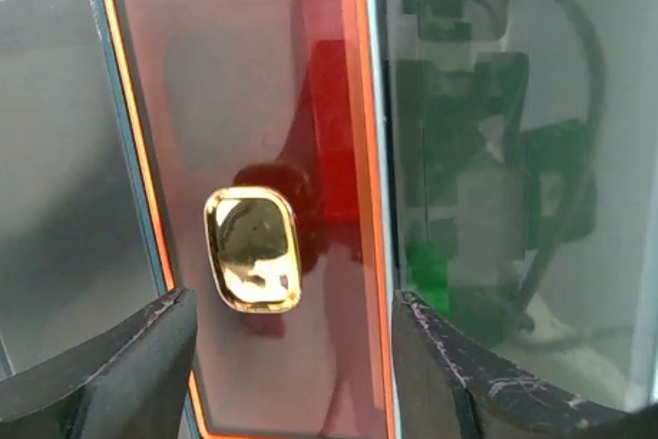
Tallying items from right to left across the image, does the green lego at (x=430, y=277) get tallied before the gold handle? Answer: yes
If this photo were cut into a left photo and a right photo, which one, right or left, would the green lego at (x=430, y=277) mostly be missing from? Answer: left
